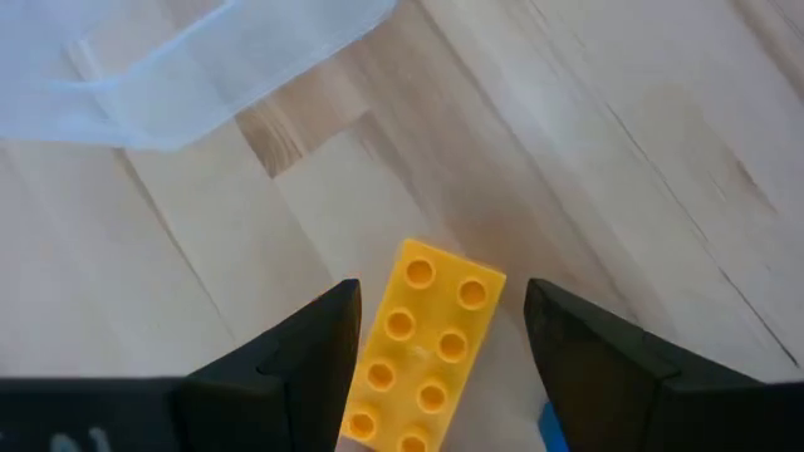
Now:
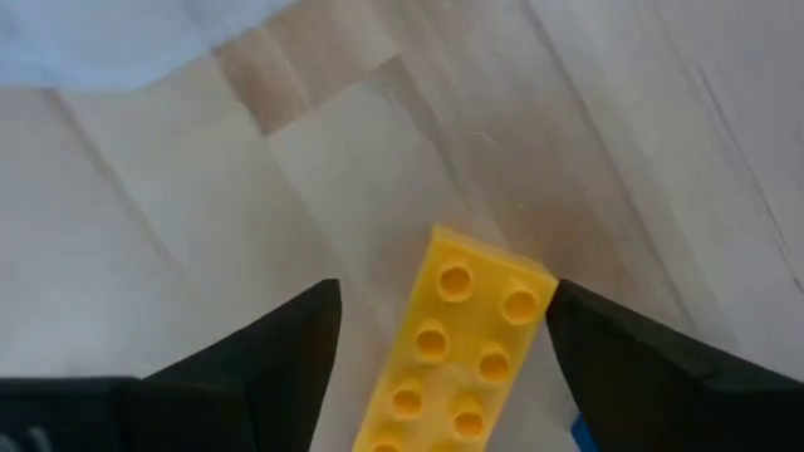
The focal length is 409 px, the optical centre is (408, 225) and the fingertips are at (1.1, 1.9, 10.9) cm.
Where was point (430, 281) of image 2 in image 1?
[399, 273]
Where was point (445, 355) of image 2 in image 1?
[411, 335]
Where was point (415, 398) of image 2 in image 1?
[386, 372]
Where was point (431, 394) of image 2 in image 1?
[400, 369]
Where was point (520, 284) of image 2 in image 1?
[472, 275]
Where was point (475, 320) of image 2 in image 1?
[437, 306]
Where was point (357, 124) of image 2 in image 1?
[340, 165]
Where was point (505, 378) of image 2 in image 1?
[463, 357]
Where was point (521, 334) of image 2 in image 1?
[476, 320]
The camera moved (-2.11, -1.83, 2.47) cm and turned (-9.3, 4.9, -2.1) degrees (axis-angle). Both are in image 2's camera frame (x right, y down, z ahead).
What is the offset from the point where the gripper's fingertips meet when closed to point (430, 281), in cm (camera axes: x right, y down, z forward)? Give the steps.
In image 1: (399, 273)
Lens distortion: small
With the camera's turn undone = (399, 273) rotated by (9.3, -4.9, 2.1) degrees = (363, 205)
Shift in y = 205 − 281 = -76 px
Pixels from centre = 205 − 225 = -20 px
Depth = (focal length × move down − pixels from centre × move ahead) ÷ shift = (409 × (-1.83) − (-20) × 2.47) ÷ (-76) = (-748.47 − (-49.4)) ÷ (-76) = -699.07 ÷ (-76) = 9.2 cm
Right of the camera = (x − centre x) × depth ÷ focal length = (430 − 408) × 9.2 ÷ 409 = 0.5 cm
Down from the camera = (y − centre y) × depth ÷ focal length = (281 − 225) × 9.2 ÷ 409 = 1.3 cm
Offset = (right, down, depth) − fingertips = (0.5, 1.3, 9.2) − (1.1, 1.9, 10.9) = (-0.6, -0.6, -1.7) cm
Between the fingers? maybe
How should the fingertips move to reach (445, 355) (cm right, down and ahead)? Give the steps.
In image 1: (411, 335)
Lens distortion: small
With the camera's turn undone = (411, 335) rotated by (9.3, -4.9, 2.1) degrees = (374, 266)
Shift in y = 266 − 355 = -89 px
Pixels from centre = 266 − 225 = 41 px
Depth = (focal length × move down − pixels from centre × move ahead) ÷ shift = (409 × (-1.83) − 41 × 2.47) ÷ (-89) = (-748.47 − 101.27) ÷ (-89) = -849.74 ÷ (-89) = 9.5 cm
Right of the camera = (x − centre x) × depth ÷ focal length = (445 − 408) × 9.5 ÷ 409 = 0.9 cm
Down from the camera = (y − centre y) × depth ÷ focal length = (355 − 225) × 9.5 ÷ 409 = 3.0 cm
Offset = (right, down, depth) − fingertips = (0.9, 3.0, 9.5) − (1.1, 1.9, 10.9) = (-0.2, 1.1, -1.4) cm
Between the fingers? yes
